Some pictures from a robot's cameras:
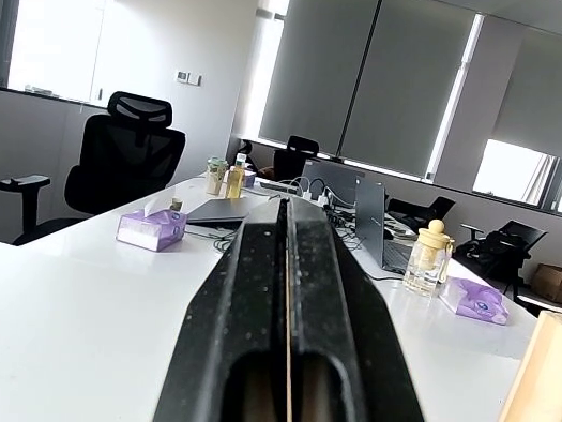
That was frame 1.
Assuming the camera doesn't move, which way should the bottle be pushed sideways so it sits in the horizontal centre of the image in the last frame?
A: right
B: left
B: left

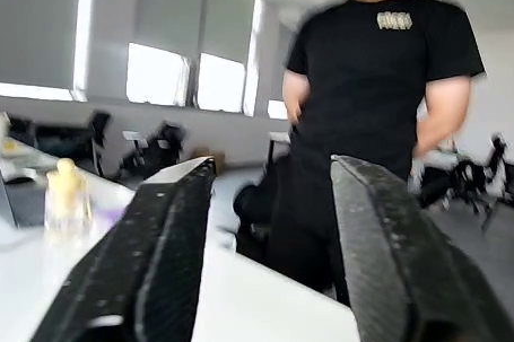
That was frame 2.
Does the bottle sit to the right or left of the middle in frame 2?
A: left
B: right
A: left

